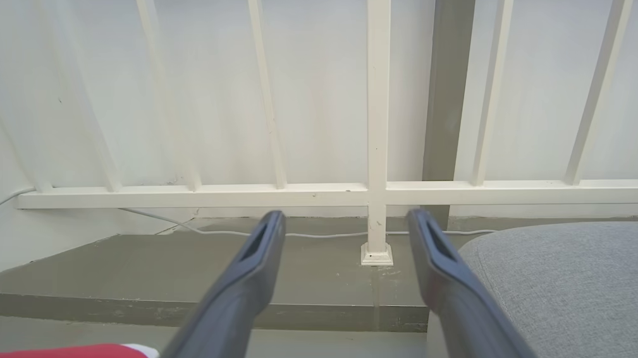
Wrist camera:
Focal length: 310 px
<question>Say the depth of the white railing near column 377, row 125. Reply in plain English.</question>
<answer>Maybe 22.9 inches.</answer>
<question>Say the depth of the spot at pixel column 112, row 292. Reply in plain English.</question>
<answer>Maybe 26.9 inches.</answer>
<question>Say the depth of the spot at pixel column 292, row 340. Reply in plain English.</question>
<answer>Maybe 24.0 inches.</answer>
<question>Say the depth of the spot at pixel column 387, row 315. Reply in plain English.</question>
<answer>Maybe 23.0 inches.</answer>
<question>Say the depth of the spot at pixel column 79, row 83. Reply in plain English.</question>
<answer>Maybe 24.9 inches.</answer>
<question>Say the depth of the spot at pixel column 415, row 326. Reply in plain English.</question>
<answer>Maybe 23.1 inches.</answer>
